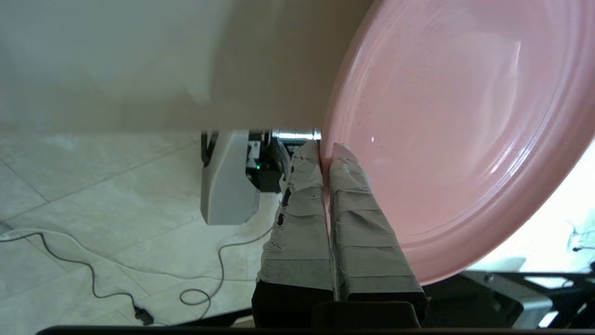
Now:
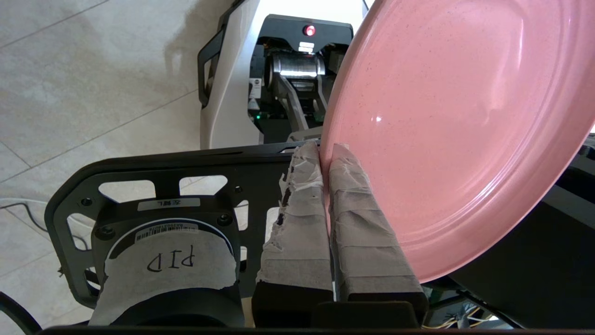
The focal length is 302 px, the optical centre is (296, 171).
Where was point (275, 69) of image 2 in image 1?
[273, 133]
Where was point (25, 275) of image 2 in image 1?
[35, 294]
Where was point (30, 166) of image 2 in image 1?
[47, 201]
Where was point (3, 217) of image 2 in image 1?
[21, 244]
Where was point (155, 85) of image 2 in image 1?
[164, 135]
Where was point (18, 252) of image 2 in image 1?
[31, 274]
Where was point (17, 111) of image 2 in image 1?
[40, 155]
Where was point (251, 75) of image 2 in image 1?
[250, 138]
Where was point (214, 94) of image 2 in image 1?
[215, 156]
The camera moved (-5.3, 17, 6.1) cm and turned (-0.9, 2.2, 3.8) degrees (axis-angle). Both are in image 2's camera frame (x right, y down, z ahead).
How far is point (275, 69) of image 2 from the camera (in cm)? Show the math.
Same point in image 1: (273, 133)
Lens distortion: small
With the camera's turn undone = (273, 133) rotated by (0.9, -2.2, -3.8) degrees = (259, 130)
Parallax in y = 130 - 69 = 61 px
Pixels from centre = 130 - 171 = -41 px
Depth = (focal length * move down - pixels from centre * move ahead) / parallax = (302 * 17 - (-41) * 6.1) / 61 = (5134 - (-250.1)) / 61 = 5384.1 / 61 = 88.3 cm
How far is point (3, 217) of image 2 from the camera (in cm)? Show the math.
Same point in image 1: (21, 244)
Lens distortion: small
With the camera's turn undone = (21, 244) rotated by (0.9, -2.2, -3.8) degrees = (6, 261)
Parallax in y = 261 - 217 = 44 px
Pixels from centre = 261 - 171 = 90 px
Depth = (focal length * move down - pixels from centre * move ahead) / parallax = (302 * 17 - 90 * 6.1) / 44 = (5134 - 549) / 44 = 4585 / 44 = 104.2 cm
